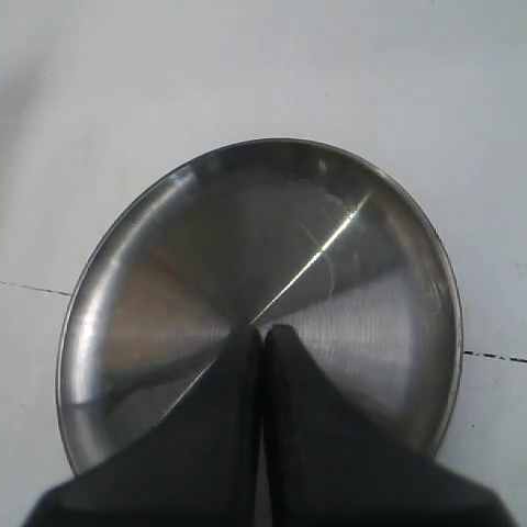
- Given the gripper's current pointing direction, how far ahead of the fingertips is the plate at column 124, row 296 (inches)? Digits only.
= 9.5
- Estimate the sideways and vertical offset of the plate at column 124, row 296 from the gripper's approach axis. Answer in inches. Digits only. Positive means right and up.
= (-3.5, -3.7)
